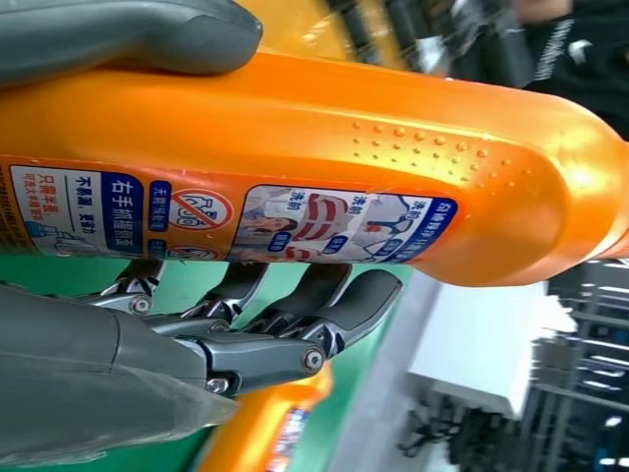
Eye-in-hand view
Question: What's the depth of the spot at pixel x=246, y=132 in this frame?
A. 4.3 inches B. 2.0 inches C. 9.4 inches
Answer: A. 4.3 inches

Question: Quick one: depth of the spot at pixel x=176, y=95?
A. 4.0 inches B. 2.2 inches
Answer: A. 4.0 inches

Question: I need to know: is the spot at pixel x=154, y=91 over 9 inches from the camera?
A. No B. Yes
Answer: A. No

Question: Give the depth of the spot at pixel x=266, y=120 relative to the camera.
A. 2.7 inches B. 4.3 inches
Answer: B. 4.3 inches

